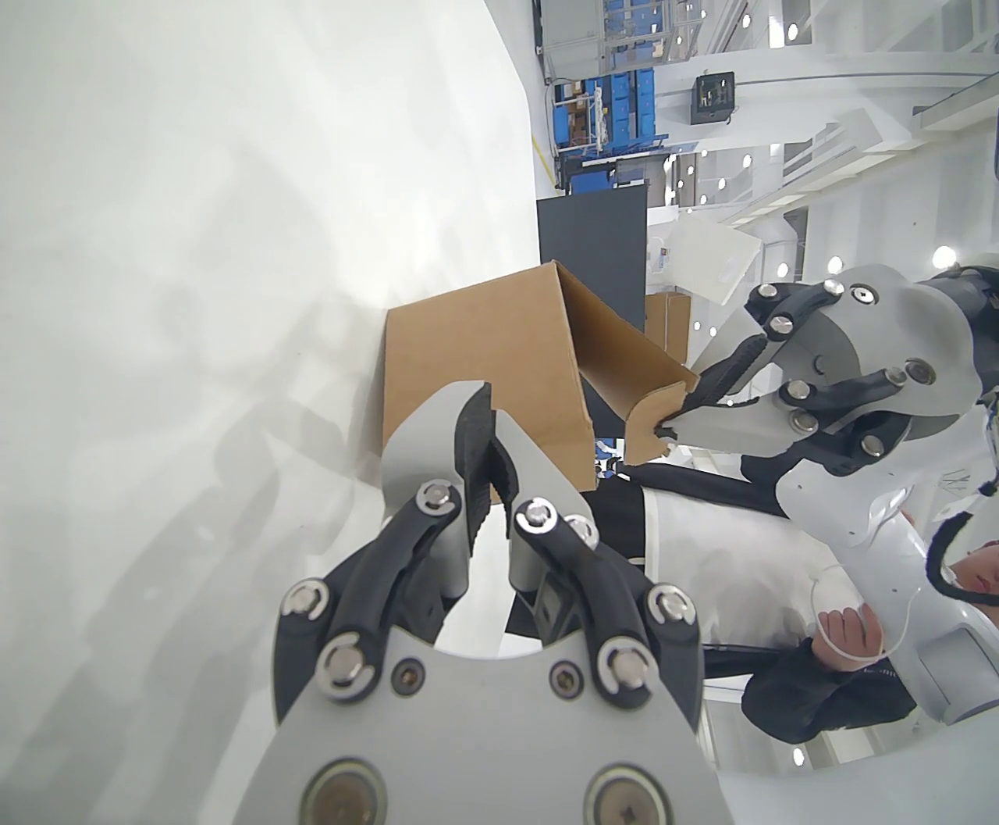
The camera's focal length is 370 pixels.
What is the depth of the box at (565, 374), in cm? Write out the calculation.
Actual size ≈ 13.0 cm
Opposite edges: (385, 332), (681, 402)
Size in the image = sqrt((681 - 385)^2 + (402 - 332)^2) = 304 px
Depth = focal length * actual size / size in the image = 370 * 13.0 / 304 = 15.8 cm
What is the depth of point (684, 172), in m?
6.23
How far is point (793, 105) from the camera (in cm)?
495.6
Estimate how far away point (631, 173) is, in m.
6.39
